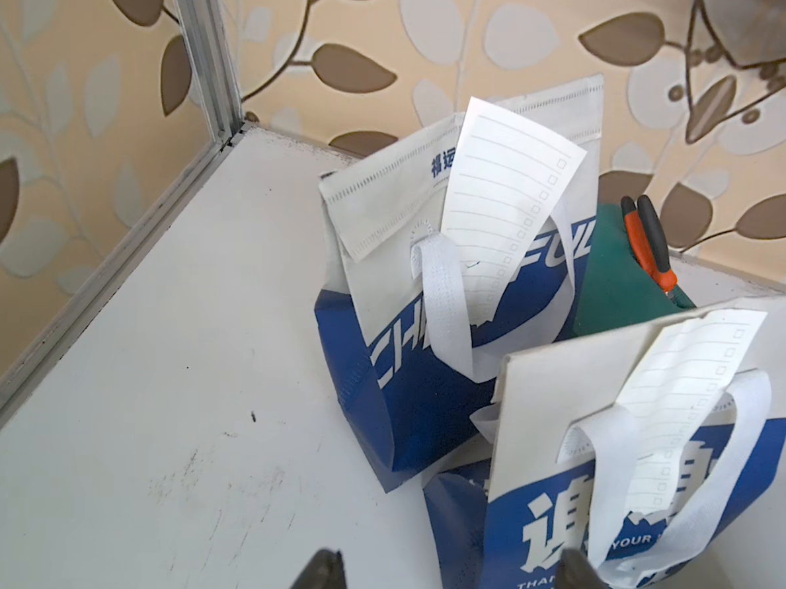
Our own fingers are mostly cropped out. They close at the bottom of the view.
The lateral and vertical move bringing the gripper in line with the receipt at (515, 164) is 1.4 inches right and 2.0 inches up.
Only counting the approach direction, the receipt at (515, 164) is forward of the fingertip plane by 7.4 inches.
